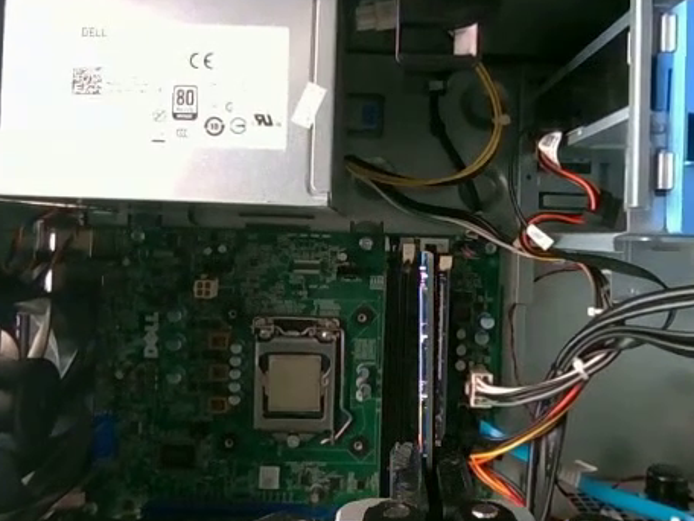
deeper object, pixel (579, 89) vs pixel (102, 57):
pixel (579, 89)
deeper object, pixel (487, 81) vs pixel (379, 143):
pixel (379, 143)
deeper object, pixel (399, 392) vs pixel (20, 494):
pixel (399, 392)
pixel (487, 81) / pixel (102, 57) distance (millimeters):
174
